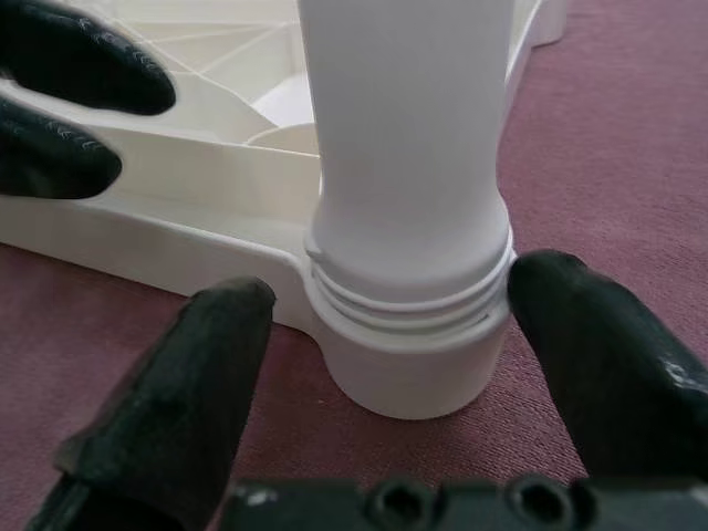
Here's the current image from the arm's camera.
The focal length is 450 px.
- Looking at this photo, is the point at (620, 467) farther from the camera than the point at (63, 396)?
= No.
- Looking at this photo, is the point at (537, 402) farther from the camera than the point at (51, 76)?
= No.
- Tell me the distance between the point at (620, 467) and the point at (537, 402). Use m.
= 0.059
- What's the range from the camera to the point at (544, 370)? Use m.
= 0.086
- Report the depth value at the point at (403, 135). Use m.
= 0.074
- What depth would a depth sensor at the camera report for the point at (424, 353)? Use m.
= 0.093
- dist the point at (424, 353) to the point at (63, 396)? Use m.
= 0.119
